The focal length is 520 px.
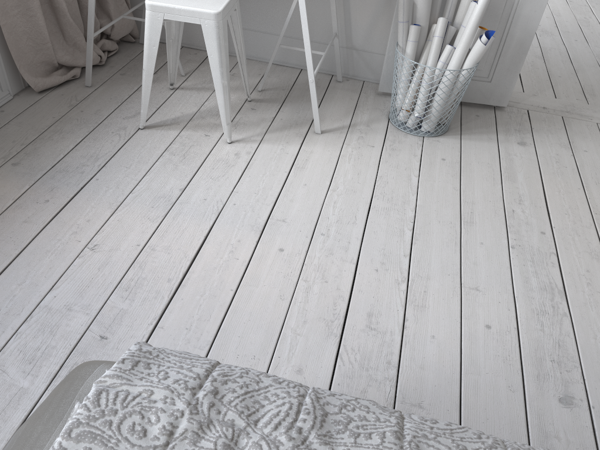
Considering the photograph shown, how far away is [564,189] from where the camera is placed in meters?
2.20

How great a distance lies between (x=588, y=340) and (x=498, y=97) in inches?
57.4

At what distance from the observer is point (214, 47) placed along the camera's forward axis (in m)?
2.01

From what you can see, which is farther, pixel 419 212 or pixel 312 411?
pixel 419 212

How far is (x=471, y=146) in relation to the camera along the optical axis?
240 centimetres

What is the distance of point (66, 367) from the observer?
1359mm

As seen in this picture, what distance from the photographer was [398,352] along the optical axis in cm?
149

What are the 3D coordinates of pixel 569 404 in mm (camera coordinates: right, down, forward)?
(736, 493, 1418)

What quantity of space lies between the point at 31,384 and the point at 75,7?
183cm

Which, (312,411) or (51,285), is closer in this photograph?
(312,411)

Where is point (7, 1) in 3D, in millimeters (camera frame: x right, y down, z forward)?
(-1202, -911, 2134)

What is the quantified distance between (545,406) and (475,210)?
2.74 feet

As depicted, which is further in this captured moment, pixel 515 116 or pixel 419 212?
pixel 515 116

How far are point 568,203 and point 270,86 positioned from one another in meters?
1.49

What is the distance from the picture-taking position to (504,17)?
7.87 ft

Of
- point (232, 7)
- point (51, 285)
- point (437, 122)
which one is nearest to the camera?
point (51, 285)

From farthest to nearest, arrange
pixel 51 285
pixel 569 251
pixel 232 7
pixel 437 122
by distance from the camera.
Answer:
pixel 437 122, pixel 232 7, pixel 569 251, pixel 51 285

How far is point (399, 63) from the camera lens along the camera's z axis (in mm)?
2279

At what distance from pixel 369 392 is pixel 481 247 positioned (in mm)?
766

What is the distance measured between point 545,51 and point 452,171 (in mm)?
1761

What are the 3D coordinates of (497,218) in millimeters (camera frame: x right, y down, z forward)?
(762, -19, 2008)

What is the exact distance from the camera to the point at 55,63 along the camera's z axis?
244 centimetres

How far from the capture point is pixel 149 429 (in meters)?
0.65
